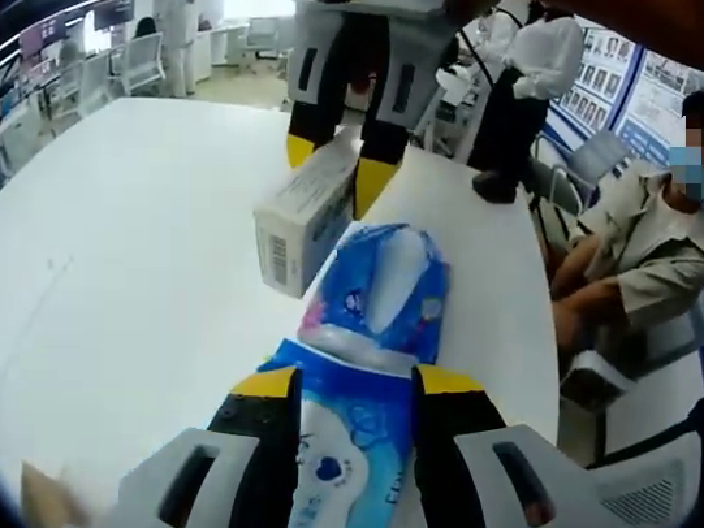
**What is the distance between the camera and the surface at (145,181)?
1: 51.7 centimetres 2: 29.5 centimetres**
2

**The surface at (433,66) — depth?
1: 6.0 centimetres 2: 10.3 centimetres 3: 3.6 centimetres**
2

**the surface at (259,401) or the surface at (296,316) nearer to camera
1: the surface at (259,401) 2: the surface at (296,316)**
1

**Estimate the camera's range to the surface at (155,272).
1: 22.0 centimetres 2: 12.3 centimetres**
1

**Compute the depth of the surface at (414,351) in camera coordinates.
1: 18.1 centimetres 2: 11.2 centimetres**
1

**Estimate how far from the lens the surface at (227,236) is.
1: 26.3 centimetres 2: 54.4 centimetres 3: 112.6 centimetres 4: 233.0 centimetres**
1

**how far is the surface at (145,181) from the surface at (414,351) in real life
1: 39.7 centimetres 2: 19.1 centimetres**
1

